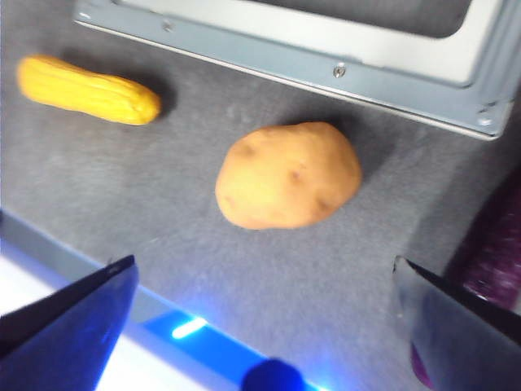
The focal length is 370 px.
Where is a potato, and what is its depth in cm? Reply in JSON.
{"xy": [290, 176], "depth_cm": 19.9}
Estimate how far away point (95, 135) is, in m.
0.320
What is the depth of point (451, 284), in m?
0.111
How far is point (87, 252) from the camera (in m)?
0.329
